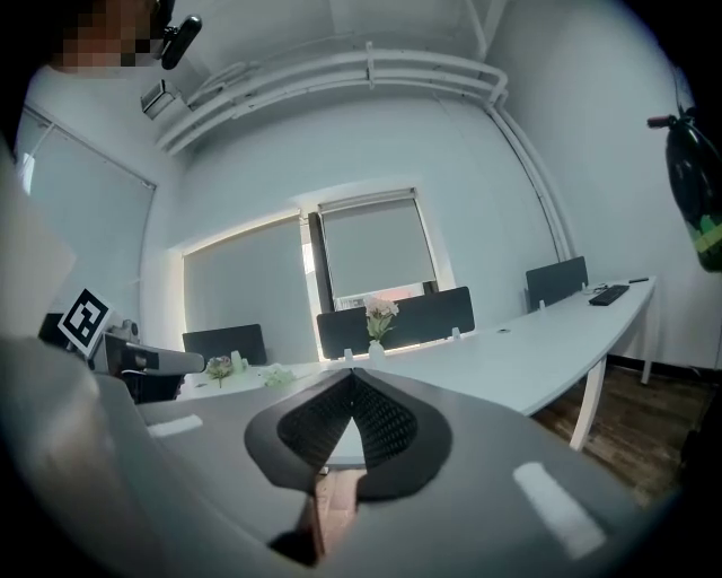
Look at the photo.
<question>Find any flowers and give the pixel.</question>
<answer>381,314</answer>
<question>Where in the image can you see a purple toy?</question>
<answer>Purple toy not visible</answer>
